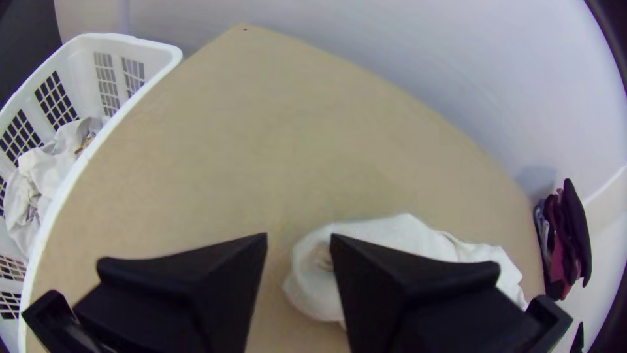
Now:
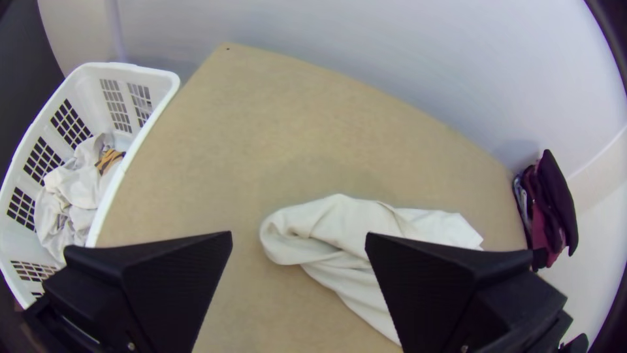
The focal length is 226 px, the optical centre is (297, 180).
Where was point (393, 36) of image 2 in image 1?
[437, 39]
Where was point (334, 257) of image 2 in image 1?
hidden
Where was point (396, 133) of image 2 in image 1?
[439, 150]
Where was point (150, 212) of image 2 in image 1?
[112, 225]
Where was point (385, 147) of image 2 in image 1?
[431, 165]
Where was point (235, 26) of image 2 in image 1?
[256, 7]
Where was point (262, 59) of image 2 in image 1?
[285, 45]
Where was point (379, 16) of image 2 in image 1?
[425, 15]
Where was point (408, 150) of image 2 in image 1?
[452, 171]
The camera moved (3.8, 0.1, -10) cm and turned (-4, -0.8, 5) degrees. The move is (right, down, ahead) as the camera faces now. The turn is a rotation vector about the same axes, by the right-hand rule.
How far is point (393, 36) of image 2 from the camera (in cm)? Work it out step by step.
In image 1: (437, 39)
Lens distortion: too large to triangulate
Depth by eye ≈ 37.8 cm
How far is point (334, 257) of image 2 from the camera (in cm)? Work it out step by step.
In image 1: hidden, so can't triangulate
Depth by eye ≈ 24.1 cm
